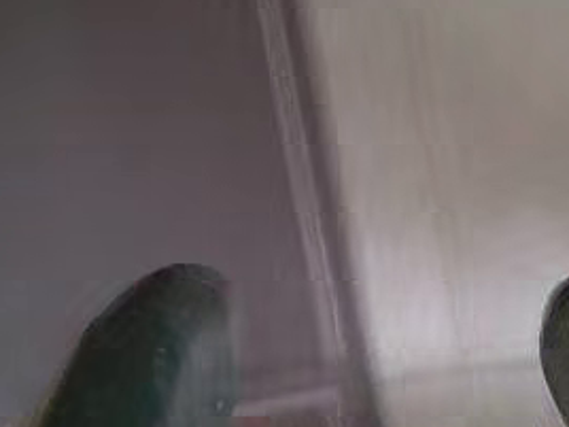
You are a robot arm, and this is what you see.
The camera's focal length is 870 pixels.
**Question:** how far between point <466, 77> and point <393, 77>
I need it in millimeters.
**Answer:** 56 mm

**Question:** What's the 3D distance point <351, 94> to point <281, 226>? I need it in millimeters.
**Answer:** 118 mm

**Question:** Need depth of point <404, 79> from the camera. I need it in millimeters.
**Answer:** 672 mm

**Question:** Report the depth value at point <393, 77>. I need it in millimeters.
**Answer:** 674 mm

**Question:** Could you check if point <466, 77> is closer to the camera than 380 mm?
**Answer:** no

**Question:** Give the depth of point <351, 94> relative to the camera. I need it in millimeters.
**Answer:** 681 mm

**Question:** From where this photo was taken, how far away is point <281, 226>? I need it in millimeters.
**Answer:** 684 mm

